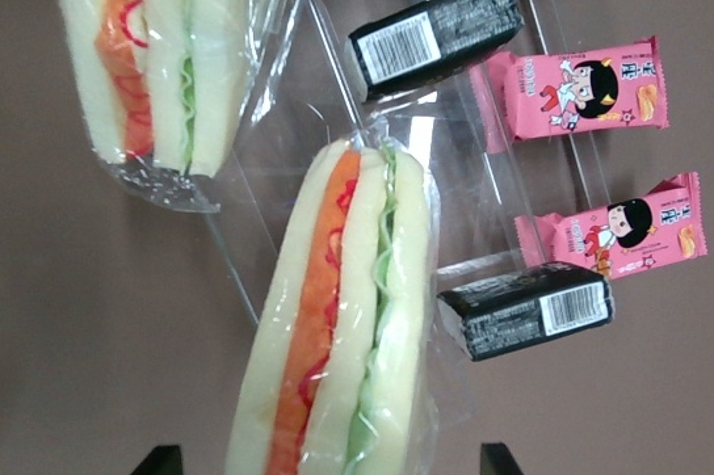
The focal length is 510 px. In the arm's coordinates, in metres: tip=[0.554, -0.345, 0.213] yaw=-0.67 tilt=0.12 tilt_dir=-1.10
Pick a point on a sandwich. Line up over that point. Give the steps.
Sandwich: pixel (335, 381)
Spot straight below the gripper: (336, 448)
Error right in the image ≈ 0.001 m
Error up in the image ≈ 0.023 m
Image right, in the arm's axes = (cos(yaw), sin(yaw)) = (cos(-0.67), sin(-0.67)) = (0.784, -0.621)
Image up, in the arm's axes = (-sin(yaw), cos(yaw)) = (0.621, 0.784)
Move = error right × image right + error up × image up = 0.001 × (0.784, -0.621) + 0.023 × (0.621, 0.784) = (0.015, 0.017) m
Target = tip + move = (0.554, -0.345) + (0.015, 0.017) = (0.569, -0.328) m
Distance to move = √(0.015² + 0.017²) = 0.023 m
Lined up already (within 0.02 m)? 0.023 ≥ 0.02, so no
